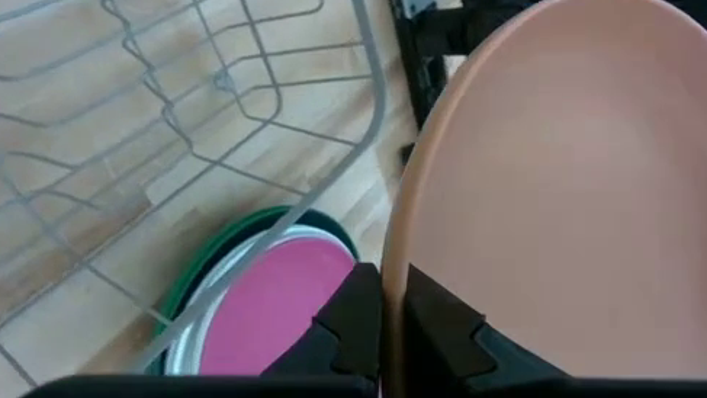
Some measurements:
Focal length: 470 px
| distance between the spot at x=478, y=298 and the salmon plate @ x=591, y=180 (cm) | 6 |
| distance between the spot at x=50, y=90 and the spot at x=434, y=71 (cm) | 46 |
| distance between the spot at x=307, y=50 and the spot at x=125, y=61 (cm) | 19 |
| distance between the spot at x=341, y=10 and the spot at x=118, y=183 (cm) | 30 |
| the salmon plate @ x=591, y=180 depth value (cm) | 16 |
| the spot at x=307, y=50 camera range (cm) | 47 |
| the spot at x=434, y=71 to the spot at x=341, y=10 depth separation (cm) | 12 |
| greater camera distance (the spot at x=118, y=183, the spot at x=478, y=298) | spot at x=118, y=183 |
